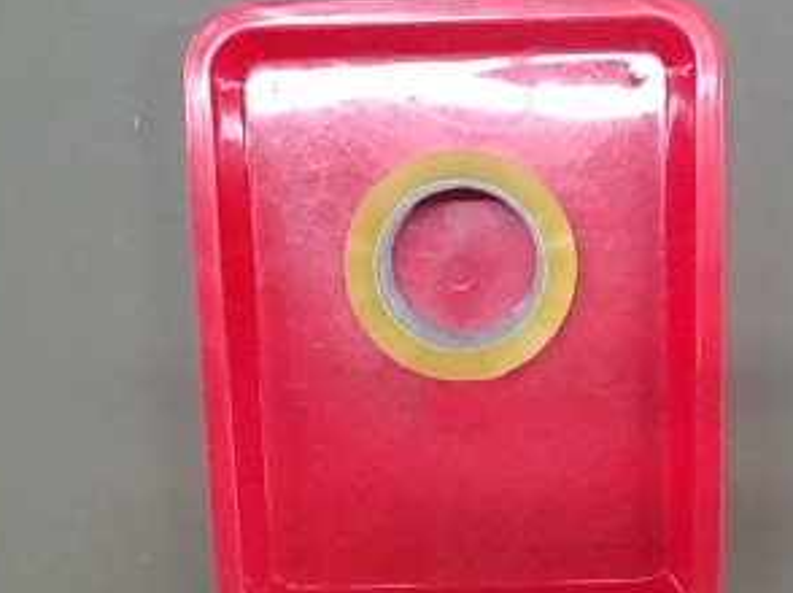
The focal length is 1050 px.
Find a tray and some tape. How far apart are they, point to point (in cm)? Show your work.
Tray: pixel (427, 500), depth ≈ 57.1 cm
Tape: pixel (548, 295), depth ≈ 50.4 cm
Gap across the image ≈ 12.5 cm
Depth gap = 57.1 - 50.4 = 6.7 cm
Straight-line distance = √(gap across the image² + depth gap²) = √(12.5² + 6.7²) = 14.2 cm
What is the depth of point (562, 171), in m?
0.546
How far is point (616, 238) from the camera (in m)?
0.551
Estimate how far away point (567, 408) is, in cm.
56.3
